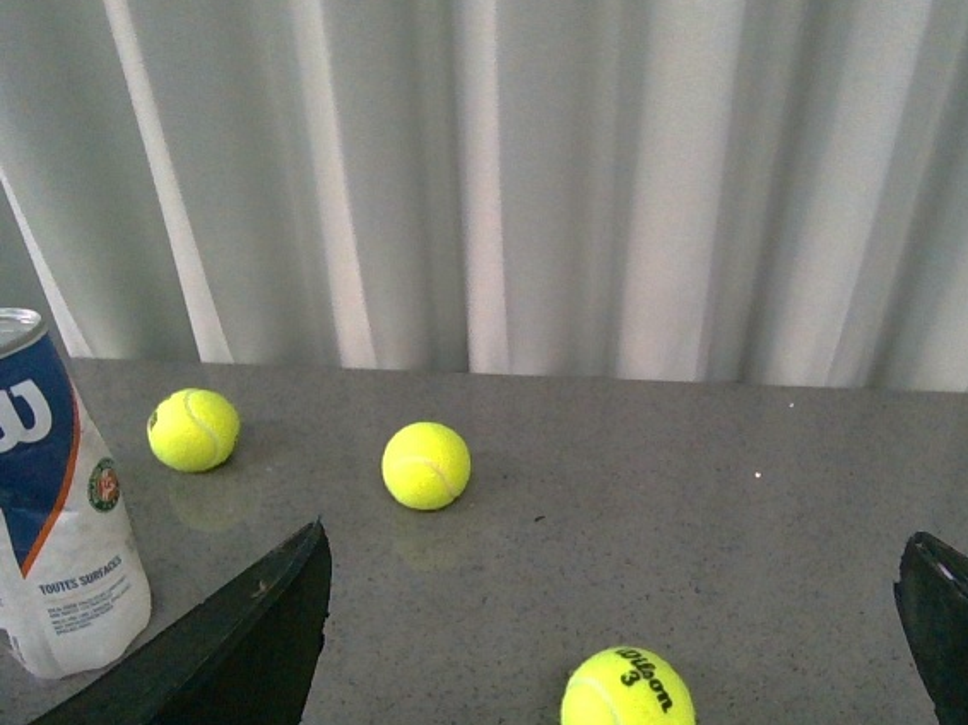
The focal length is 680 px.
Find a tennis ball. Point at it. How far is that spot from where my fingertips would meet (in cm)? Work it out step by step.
Where the fingertips would meet: pixel (601, 547), depth: about 10.0 cm
Tennis ball: pixel (628, 720), depth: about 31.5 cm
Forward = object depth - fingertip depth = 31.5 - 10.0 = 21.5 cm
Right of the fingertips: about 2.9 cm
Down from the fingertips: about 12.9 cm
Straight-line distance = sqrt(forward^2 + right^2 + down^2) = sqrt(21.5^2 + 2.9^2 + 12.9^2) = 25.2 cm
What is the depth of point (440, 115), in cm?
61.0
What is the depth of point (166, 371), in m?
0.706
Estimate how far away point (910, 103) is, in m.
0.580
